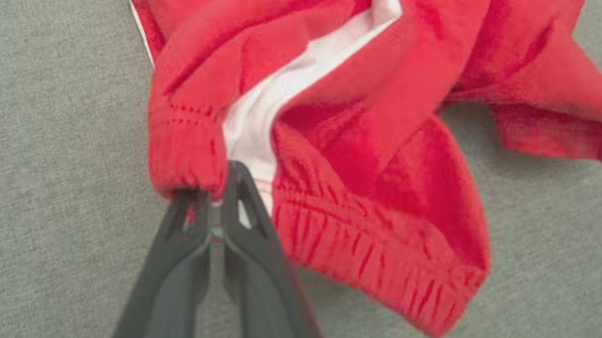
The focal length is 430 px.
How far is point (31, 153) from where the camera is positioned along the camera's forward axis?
17.8 centimetres

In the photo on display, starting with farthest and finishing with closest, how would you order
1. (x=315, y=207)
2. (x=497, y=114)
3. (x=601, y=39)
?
1. (x=601, y=39)
2. (x=497, y=114)
3. (x=315, y=207)

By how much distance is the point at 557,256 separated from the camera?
23.2cm

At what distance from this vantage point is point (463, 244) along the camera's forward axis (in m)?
0.162

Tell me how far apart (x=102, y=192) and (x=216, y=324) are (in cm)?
7.6

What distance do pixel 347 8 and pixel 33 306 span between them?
176 mm

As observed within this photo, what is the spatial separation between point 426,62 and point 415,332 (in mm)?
115

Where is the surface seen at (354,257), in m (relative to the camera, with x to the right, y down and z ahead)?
(0.015, 0.026, 0.136)

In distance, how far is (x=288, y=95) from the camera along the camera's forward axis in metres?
0.138

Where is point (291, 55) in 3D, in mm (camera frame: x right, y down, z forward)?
(-3, -40, 151)

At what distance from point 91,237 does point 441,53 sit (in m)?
0.163

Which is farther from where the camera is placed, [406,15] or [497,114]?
[497,114]

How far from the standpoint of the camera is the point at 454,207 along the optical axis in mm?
166

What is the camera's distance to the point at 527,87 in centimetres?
20.1

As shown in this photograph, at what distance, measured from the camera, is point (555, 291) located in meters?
0.228

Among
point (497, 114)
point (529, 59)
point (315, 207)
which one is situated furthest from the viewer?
point (497, 114)

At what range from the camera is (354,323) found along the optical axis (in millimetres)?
196

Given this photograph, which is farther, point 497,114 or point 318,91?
point 497,114

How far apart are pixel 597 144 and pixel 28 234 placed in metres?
0.257

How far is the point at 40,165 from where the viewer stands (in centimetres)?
17.7

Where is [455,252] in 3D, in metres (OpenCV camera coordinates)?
(0.051, 0.028, 0.162)

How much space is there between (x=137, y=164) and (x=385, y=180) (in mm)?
107

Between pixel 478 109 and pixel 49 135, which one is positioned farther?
pixel 478 109
